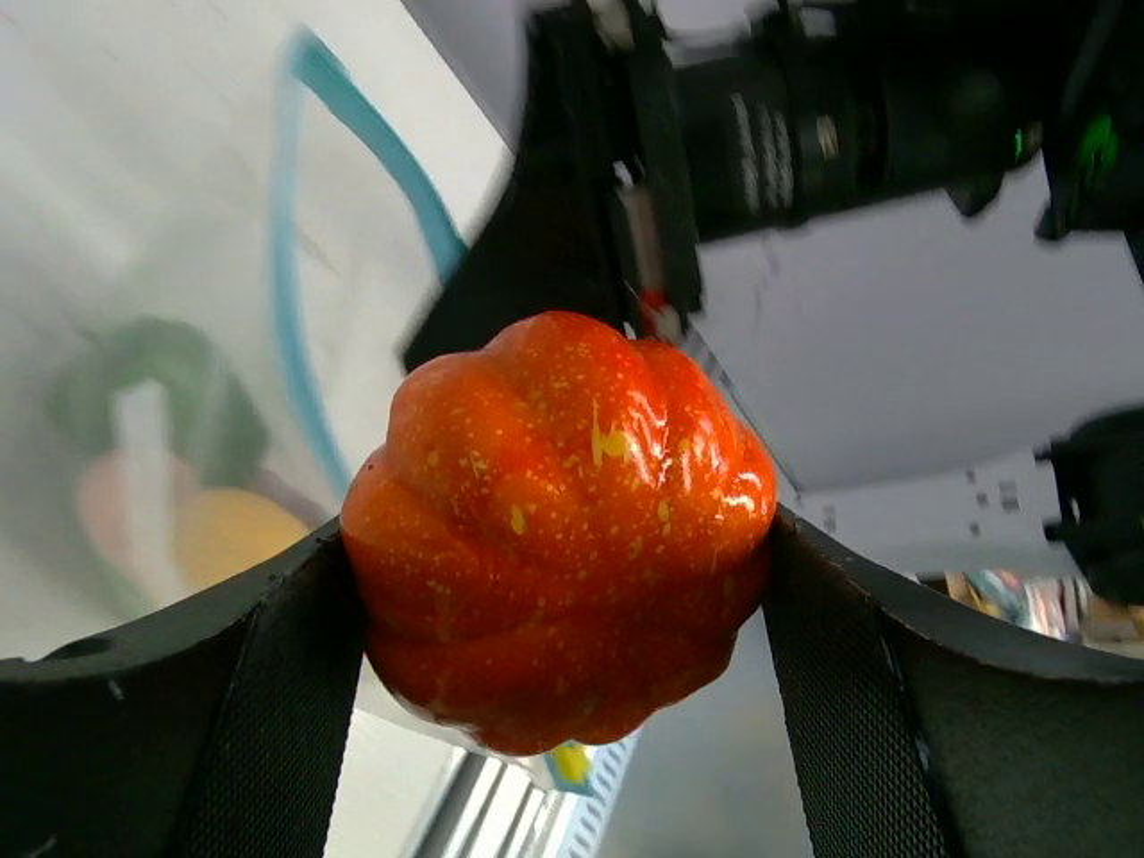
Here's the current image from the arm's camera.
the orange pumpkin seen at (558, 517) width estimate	7.3 cm
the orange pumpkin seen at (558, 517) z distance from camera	10.9 cm
